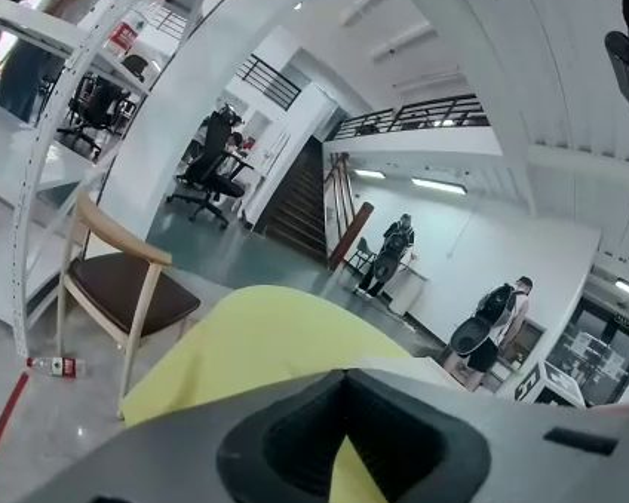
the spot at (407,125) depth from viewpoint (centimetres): 406
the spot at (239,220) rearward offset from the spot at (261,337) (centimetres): 278
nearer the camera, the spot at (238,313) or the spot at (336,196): spot at (238,313)
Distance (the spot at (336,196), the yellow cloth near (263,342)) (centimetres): 462
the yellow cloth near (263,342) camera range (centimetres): 34
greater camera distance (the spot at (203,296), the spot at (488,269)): spot at (488,269)
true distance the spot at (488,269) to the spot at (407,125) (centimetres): 327
